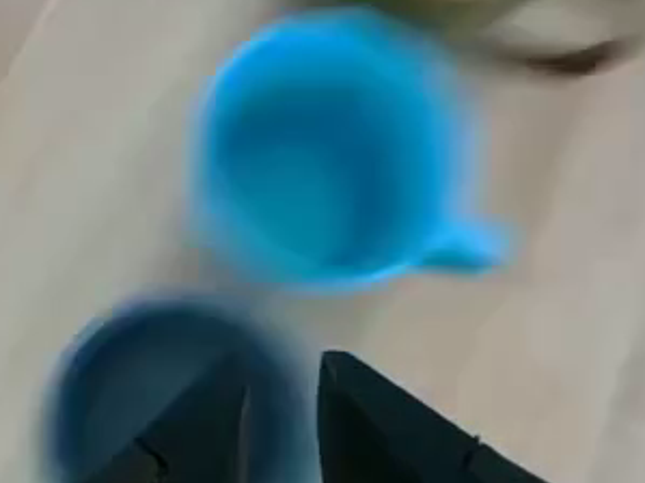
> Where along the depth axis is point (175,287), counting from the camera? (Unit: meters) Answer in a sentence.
The range from the camera to point (175,287) is 0.428 meters.
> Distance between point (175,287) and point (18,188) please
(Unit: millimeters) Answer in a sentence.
distance from point (175,287) to point (18,188) is roughly 115 millimeters
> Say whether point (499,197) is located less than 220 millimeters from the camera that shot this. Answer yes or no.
No
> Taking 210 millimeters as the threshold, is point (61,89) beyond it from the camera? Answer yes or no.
Yes
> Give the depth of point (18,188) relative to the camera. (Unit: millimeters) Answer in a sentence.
The distance from the camera to point (18,188) is 408 millimeters.
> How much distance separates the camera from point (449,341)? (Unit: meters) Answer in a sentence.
Point (449,341) lies at roughly 0.476 meters from the camera.
